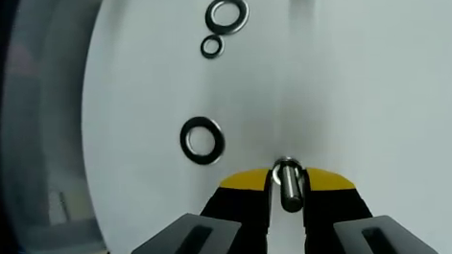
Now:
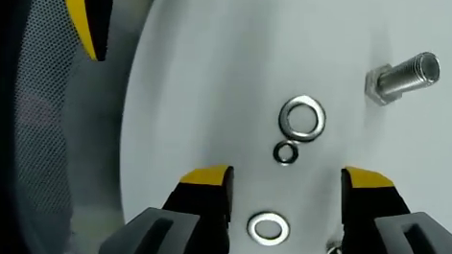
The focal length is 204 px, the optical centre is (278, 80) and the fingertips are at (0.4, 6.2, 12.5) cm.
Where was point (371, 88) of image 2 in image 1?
out of view
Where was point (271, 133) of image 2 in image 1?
[199, 33]
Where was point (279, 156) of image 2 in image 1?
[204, 51]
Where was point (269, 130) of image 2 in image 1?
[197, 30]
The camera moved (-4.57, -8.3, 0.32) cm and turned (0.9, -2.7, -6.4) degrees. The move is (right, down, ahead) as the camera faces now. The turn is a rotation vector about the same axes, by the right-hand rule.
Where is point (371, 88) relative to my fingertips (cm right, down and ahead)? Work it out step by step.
Same point in image 1: out of view, so can't triangulate
Depth ≈ 14.5 cm
Right of the camera ≈ 7.1 cm
Down from the camera ≈ 0.6 cm
Offset = (right, down, depth) − fingertips = (7.1, 0.6, 14.5) − (0.4, 6.2, 12.5) = (6.7, -5.6, 2.0) cm
Between the fingers? no
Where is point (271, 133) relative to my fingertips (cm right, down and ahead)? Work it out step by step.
Same point in image 1: (199, 33)
Lens distortion: small
With the camera's turn undone = (199, 33) rotated by (-0.9, 2.7, 6.4) degrees = (216, 29)
Shift in y = 29 − 133 = -104 px
Pixels from centre = 29 − 80 = -51 px
Depth = (focal length × move down − pixels from centre × move ahead) ÷ shift = (204 × (-8.3) − (-51) × 0.32) ÷ (-104) = (-1693.2 − (-16.32)) ÷ (-104) = -1676.88 ÷ (-104) = 16.1 cm
Right of the camera = (x − centre x) × depth ÷ focal length = (271 − 278) × 16.1 ÷ 204 = -0.6 cm
Down from the camera = (y − centre y) × depth ÷ focal length = (133 − 80) × 16.1 ÷ 204 = 4.2 cm
Offset = (right, down, depth) − fingertips = (-0.6, 4.2, 16.1) − (0.4, 6.2, 12.5) = (-1.0, -2.0, 3.6) cm
Between the fingers? no
